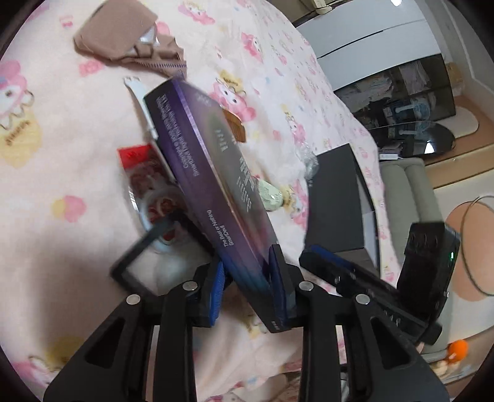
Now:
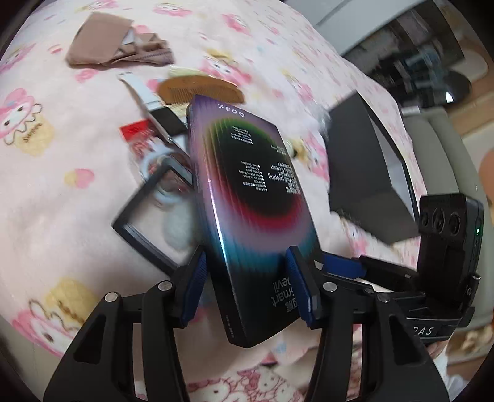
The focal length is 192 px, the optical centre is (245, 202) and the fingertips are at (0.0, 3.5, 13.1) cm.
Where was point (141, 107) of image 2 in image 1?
[144, 127]
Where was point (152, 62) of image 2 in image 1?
[164, 72]
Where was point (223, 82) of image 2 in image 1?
[230, 114]
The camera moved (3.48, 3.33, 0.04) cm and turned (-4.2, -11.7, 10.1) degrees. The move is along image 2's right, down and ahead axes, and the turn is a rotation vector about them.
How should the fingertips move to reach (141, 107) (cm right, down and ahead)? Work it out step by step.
Same point in image 1: (144, 127)
Lens distortion: too large to triangulate
Estimated depth ~ 15.7 cm
Right of the camera ~ -10.6 cm
Down from the camera ~ -9.7 cm
Offset = (right, down, depth) - fingertips = (-10.6, -9.7, 15.7) - (0.0, 3.5, 13.1) = (-10.6, -13.2, 2.6) cm
Between the fingers? no
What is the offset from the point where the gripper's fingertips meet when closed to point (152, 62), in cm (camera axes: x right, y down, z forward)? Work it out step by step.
Same point in image 1: (164, 72)
Lens distortion: too large to triangulate
Estimated depth ~ 17.1 cm
Right of the camera ~ -11.8 cm
Down from the camera ~ -17.7 cm
Offset = (right, down, depth) - fingertips = (-11.8, -17.7, 17.1) - (0.0, 3.5, 13.1) = (-11.8, -21.2, 4.0) cm
Between the fingers? no
